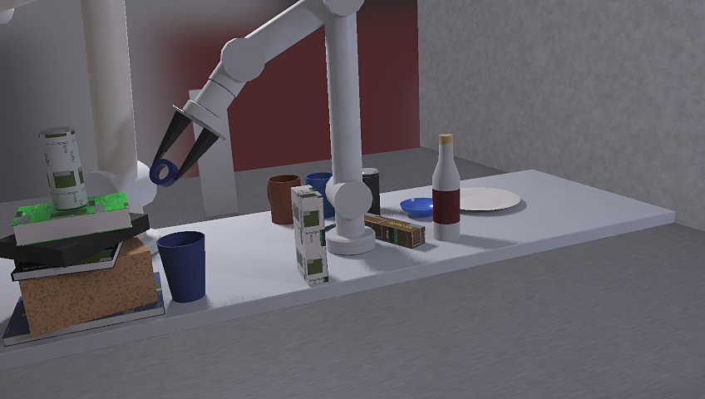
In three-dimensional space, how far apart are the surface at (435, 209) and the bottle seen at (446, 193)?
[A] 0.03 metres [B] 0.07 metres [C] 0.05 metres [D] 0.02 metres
[C] 0.05 metres
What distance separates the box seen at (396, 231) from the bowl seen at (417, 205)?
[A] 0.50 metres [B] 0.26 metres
[B] 0.26 metres
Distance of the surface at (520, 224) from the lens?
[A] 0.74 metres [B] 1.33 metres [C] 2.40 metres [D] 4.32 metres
[B] 1.33 metres
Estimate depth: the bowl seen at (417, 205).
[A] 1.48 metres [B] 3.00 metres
[A] 1.48 metres
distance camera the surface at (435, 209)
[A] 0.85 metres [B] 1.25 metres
[B] 1.25 metres
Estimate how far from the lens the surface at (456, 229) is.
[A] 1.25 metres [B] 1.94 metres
[A] 1.25 metres
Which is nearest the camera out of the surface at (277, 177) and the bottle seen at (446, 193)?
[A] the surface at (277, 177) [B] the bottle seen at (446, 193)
[B] the bottle seen at (446, 193)
